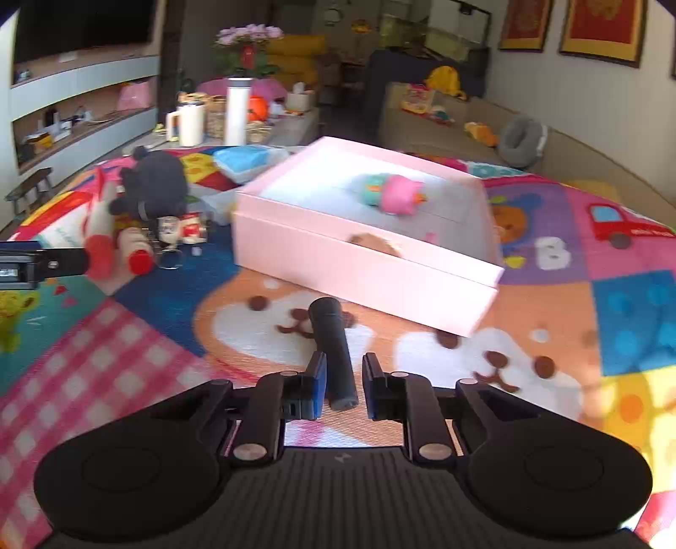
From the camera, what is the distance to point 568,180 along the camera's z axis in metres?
1.003

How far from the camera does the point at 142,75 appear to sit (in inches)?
72.41

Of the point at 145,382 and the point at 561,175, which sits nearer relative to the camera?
the point at 145,382

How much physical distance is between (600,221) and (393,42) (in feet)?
9.166

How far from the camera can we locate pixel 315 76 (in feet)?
6.796

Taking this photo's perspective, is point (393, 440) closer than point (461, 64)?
Yes

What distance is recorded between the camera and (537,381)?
20.1cm

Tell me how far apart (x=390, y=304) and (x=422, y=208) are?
0.621 feet

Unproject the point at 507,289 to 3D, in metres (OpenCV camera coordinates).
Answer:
(0.162, 0.004, 0.282)

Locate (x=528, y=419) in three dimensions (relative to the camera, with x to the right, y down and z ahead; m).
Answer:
(0.045, 0.033, 0.062)

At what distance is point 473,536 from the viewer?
0.033m

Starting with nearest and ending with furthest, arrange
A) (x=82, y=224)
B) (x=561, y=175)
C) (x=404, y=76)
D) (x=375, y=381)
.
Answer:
(x=375, y=381) → (x=82, y=224) → (x=561, y=175) → (x=404, y=76)

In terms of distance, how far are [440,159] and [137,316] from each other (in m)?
0.494

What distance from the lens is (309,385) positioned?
101mm

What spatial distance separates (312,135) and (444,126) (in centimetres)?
82.9

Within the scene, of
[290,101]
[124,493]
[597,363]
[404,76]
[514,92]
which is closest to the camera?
[124,493]

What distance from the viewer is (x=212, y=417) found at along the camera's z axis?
0.226ft

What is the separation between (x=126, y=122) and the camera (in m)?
1.856

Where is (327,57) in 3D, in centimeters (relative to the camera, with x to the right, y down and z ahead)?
(-19.6, -287.8, 322.2)

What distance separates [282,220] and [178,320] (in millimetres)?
103

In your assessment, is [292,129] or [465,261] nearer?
[465,261]

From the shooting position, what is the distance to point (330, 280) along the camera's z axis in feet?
0.771

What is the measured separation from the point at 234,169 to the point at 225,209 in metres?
0.076
